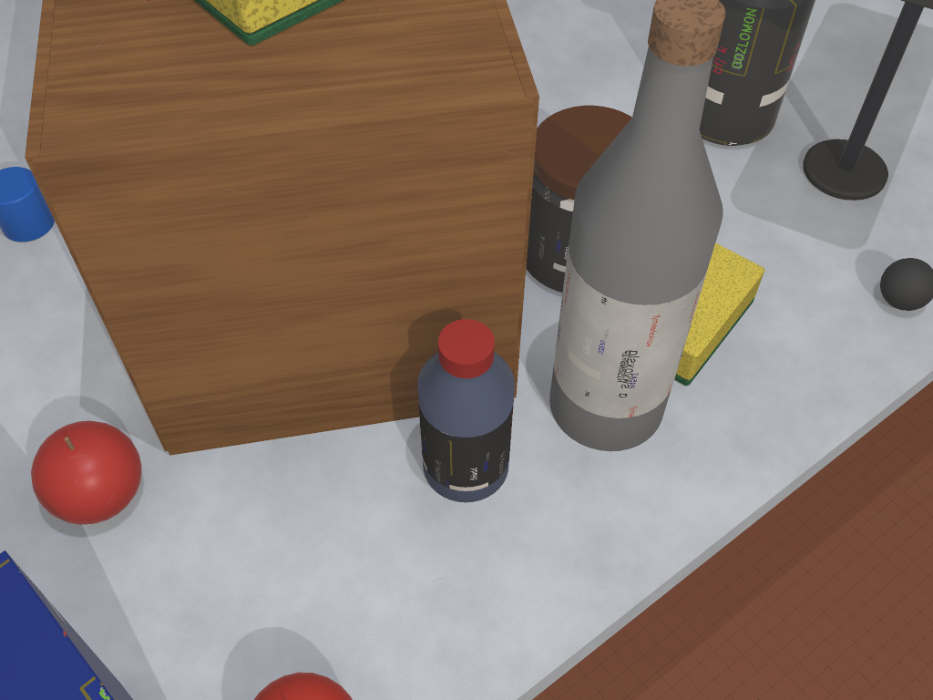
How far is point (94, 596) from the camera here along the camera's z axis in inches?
22.85

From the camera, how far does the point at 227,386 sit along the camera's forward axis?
588mm

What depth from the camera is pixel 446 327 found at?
53.3 cm

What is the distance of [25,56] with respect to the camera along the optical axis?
87.4cm

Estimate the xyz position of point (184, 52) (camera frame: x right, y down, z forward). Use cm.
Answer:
(-13.6, -14.3, 47.8)

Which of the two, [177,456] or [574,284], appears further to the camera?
[177,456]

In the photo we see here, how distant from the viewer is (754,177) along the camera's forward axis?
31.00 inches

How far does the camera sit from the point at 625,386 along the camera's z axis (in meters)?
0.578

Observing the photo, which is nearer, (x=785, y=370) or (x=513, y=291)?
(x=513, y=291)

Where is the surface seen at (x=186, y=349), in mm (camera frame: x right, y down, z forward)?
(-156, 0, 554)

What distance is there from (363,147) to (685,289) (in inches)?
7.18

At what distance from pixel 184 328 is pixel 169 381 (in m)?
0.050

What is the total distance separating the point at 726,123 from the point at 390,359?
1.193 ft

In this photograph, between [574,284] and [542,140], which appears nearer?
[574,284]

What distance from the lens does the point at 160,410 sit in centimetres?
59.6

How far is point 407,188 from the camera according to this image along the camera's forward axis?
19.14 inches

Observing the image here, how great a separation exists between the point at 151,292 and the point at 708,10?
0.992 feet
